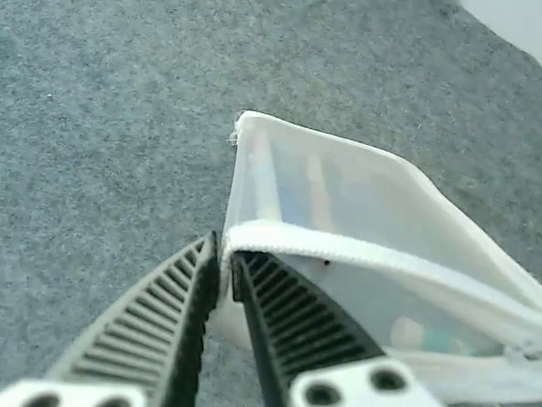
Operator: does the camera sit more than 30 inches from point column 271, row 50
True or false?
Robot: false
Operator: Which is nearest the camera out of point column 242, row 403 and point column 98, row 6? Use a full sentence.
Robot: Of point column 242, row 403 and point column 98, row 6, the camera is closer to point column 242, row 403.
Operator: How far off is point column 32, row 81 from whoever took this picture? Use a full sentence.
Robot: Point column 32, row 81 is at a depth of 12 inches.
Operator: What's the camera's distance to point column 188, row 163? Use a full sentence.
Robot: Point column 188, row 163 has a depth from the camera of 12 inches.
